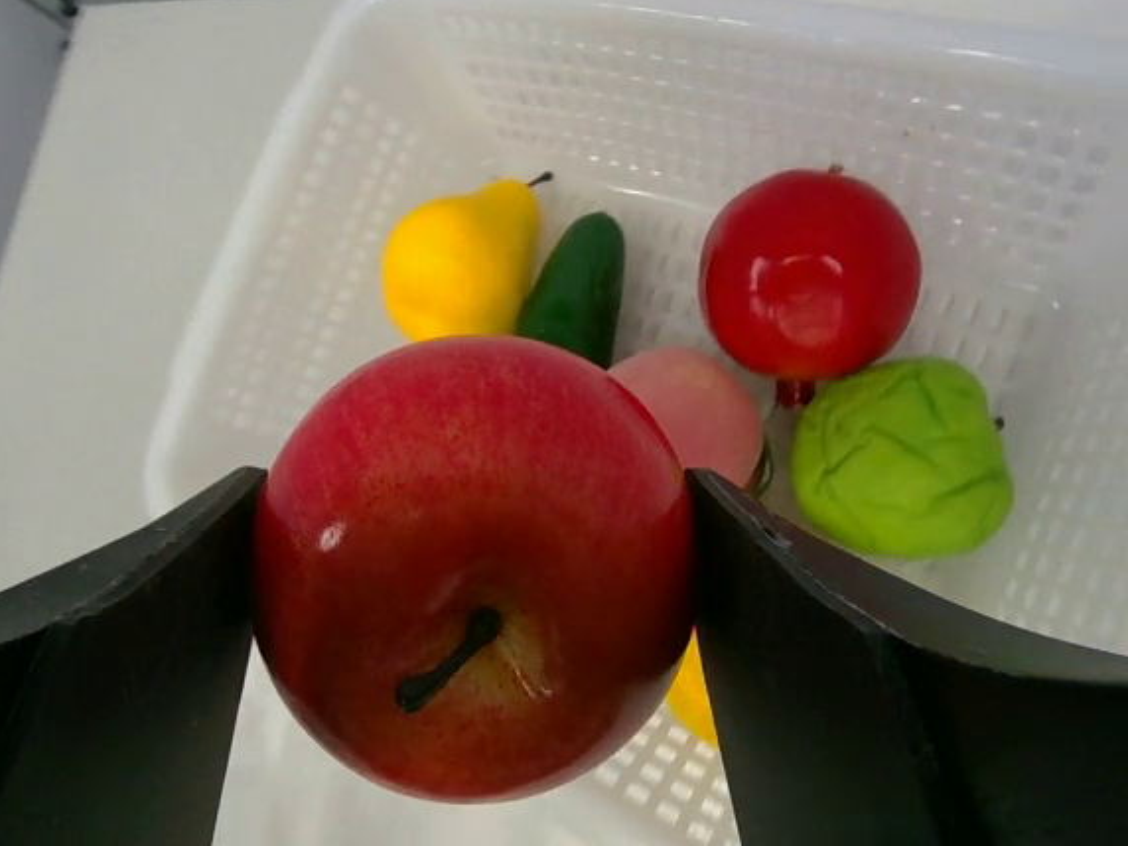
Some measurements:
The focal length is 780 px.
(1) If this shot were displayed mirrored, like a selfie preview, is the light-green round fruit at (898, 460) on the right or left of the glossy red apple at (472, 521)? Format: JSON
Solution: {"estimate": "left"}
(2) To shift a digital zoom from framing the light-green round fruit at (898, 460) to framing the dark cucumber at (568, 312), which horizontal direction must the view pan in the image, right or left? Format: JSON
Solution: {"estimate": "left"}
